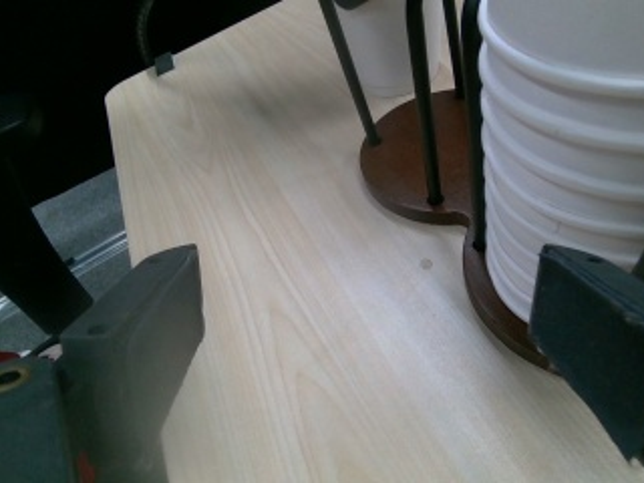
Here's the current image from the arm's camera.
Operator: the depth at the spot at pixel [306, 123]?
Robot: About 12.9 inches.
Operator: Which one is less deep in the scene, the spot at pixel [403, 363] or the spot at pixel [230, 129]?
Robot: The spot at pixel [403, 363].
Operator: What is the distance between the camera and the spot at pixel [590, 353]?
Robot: About 3.1 inches.
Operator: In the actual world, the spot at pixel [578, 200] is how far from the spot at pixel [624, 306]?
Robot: About 1.9 inches.
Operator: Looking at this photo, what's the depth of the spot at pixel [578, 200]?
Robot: About 4.4 inches.
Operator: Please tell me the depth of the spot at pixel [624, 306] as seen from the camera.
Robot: About 2.8 inches.
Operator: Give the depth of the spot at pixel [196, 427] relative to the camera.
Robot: About 7.9 inches.
